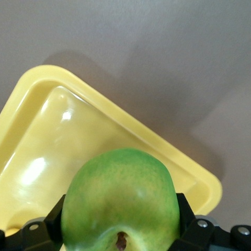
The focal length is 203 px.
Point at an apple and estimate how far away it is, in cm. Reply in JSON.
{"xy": [121, 198], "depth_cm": 11.1}
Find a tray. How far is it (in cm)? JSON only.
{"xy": [47, 136], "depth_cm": 24.0}
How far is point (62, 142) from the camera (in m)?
0.244
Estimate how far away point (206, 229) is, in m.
0.104
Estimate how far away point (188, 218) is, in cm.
11.7
